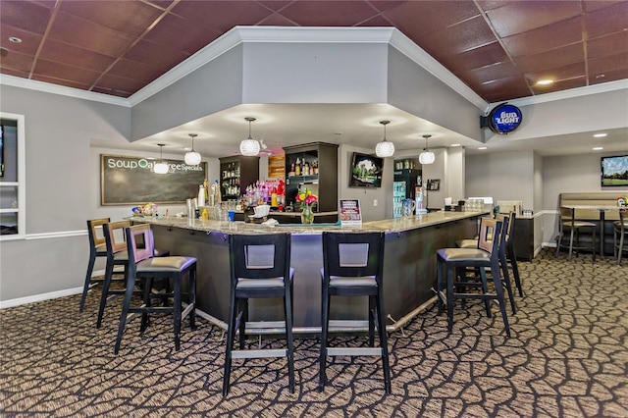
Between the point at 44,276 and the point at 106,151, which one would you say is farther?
the point at 106,151

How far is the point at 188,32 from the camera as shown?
3100mm

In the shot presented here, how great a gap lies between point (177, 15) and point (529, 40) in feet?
11.2

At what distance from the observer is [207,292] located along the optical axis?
3.41 m

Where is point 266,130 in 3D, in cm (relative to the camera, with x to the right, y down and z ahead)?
(-68, -113, 465)

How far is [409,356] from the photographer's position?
8.82 feet

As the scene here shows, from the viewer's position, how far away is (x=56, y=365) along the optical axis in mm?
2584

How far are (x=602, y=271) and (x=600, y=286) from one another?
122 cm

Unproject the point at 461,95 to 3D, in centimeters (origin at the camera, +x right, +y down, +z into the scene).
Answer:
(217, -166, 477)

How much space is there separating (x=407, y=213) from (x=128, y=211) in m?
5.18

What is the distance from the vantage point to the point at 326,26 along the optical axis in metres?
3.03

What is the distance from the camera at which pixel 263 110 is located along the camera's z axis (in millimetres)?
3496

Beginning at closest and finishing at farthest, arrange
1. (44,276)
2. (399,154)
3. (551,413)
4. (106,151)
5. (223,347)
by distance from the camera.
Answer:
(551,413) → (223,347) → (44,276) → (106,151) → (399,154)

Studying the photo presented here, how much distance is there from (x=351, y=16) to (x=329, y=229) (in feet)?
6.19

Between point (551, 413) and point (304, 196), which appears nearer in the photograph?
point (551, 413)

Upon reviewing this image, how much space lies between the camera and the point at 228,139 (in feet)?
17.5

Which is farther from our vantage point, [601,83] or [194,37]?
[601,83]

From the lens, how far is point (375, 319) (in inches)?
107

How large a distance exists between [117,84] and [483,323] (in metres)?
5.46

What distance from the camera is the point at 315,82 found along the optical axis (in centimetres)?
319

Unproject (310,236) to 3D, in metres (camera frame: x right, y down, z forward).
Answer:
(-0.03, 0.26, 2.97)

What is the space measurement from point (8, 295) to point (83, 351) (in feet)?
7.37

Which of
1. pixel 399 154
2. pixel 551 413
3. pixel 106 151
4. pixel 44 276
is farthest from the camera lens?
pixel 399 154
